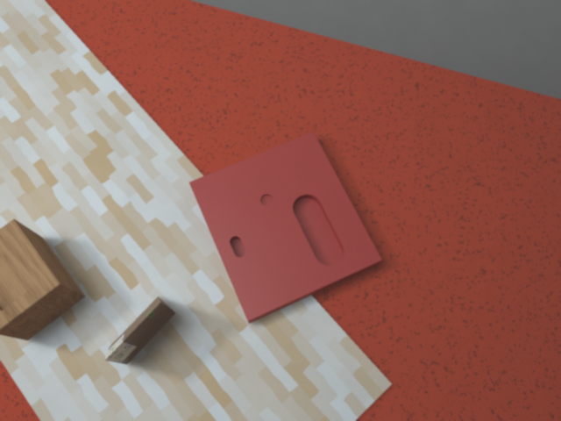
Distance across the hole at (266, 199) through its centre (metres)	0.012
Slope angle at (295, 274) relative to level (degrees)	0
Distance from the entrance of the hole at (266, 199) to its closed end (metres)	0.003
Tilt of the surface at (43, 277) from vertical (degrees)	90
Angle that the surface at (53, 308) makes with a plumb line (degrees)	0
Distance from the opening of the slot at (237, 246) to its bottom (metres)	0.010
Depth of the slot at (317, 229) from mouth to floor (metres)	0.010
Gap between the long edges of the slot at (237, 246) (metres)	0.010
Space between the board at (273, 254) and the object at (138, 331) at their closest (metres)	0.054
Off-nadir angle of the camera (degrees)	20
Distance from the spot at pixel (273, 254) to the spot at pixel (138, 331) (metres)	0.127
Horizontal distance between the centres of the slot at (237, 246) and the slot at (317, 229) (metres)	0.072
